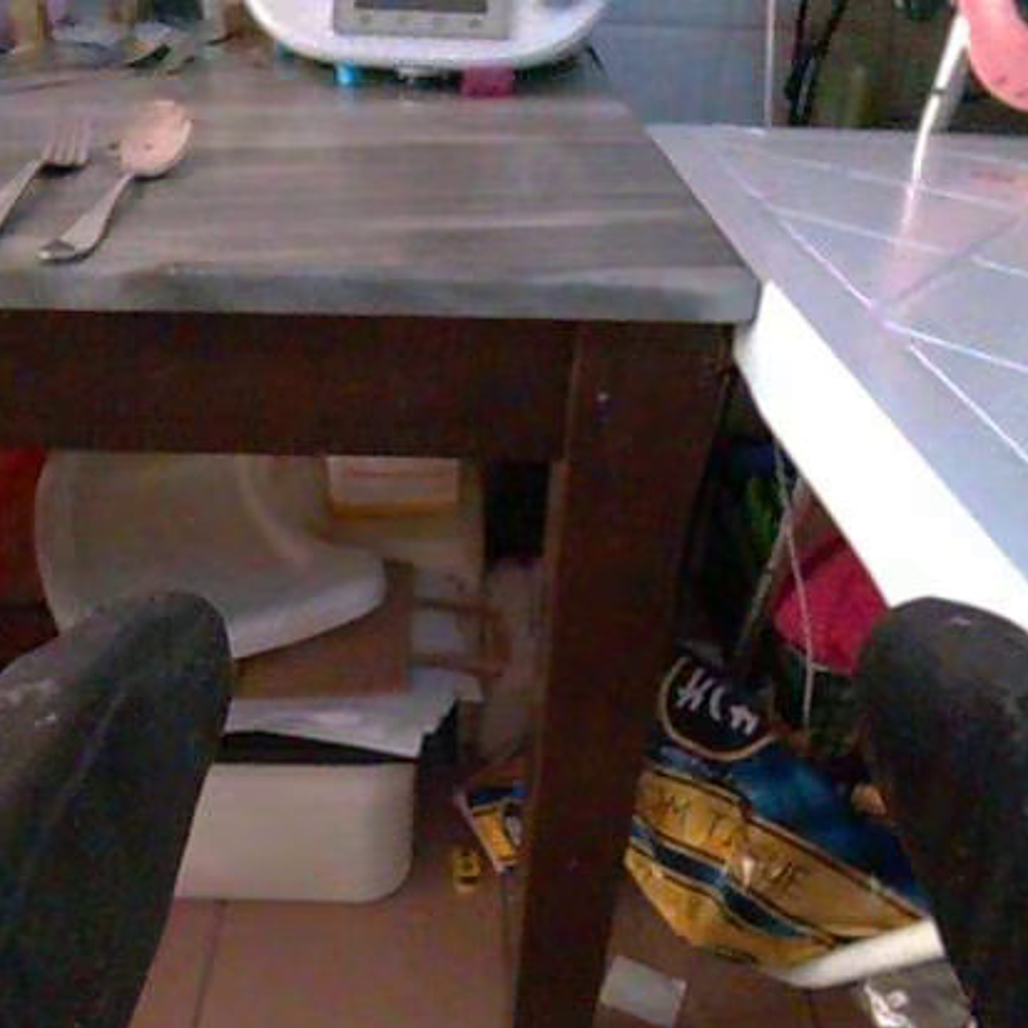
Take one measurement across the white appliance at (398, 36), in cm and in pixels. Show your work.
True size ~ 21.9 cm
Endpoints: (272, 36), (586, 36)
Size in pixels = 586 - 272 = 314 px
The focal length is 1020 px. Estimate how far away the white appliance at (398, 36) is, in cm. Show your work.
Depth = focal length * true size / size in pixels = 1020 * 21.9 / 314 = 71.1 cm
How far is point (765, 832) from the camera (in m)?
0.819
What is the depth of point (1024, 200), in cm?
51.2
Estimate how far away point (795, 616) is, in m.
0.924
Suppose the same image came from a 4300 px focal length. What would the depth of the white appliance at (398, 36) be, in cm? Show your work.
Depth = focal length * true size / size in pixels = 4300 * 21.9 / 314 = 299.9 cm
